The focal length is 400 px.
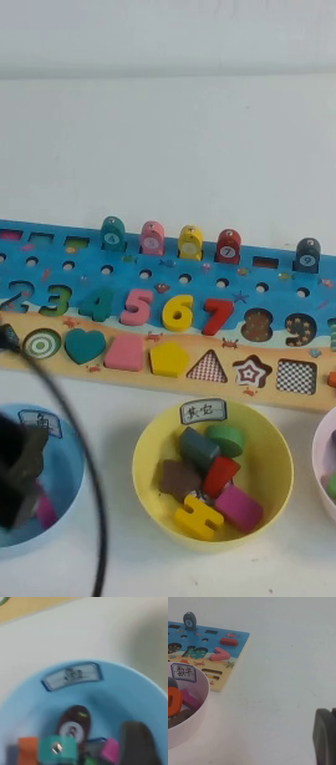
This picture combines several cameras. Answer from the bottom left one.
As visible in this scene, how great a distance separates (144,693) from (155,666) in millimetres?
59

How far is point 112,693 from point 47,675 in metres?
0.046

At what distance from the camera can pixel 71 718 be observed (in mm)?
267

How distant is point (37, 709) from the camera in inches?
10.67

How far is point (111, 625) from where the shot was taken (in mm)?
309

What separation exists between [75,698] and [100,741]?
3.4 cm

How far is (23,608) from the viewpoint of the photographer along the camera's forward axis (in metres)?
0.299

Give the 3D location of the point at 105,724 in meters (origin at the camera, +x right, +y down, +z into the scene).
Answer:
(0.015, 0.030, 0.280)

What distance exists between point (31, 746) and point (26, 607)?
10.6cm

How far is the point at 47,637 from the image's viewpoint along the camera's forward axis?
30.0 cm

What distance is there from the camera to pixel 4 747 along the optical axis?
25.2 centimetres

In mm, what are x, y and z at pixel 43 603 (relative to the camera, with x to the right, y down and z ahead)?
(-31, -59, 304)

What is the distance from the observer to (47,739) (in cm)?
25.2

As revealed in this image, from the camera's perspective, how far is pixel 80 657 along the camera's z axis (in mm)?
299

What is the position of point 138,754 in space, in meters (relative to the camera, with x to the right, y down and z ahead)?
(0.012, 0.016, 0.091)

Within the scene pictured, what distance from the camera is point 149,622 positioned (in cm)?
31.3

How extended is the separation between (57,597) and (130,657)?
0.071 metres

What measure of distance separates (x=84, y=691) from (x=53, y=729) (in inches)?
1.29
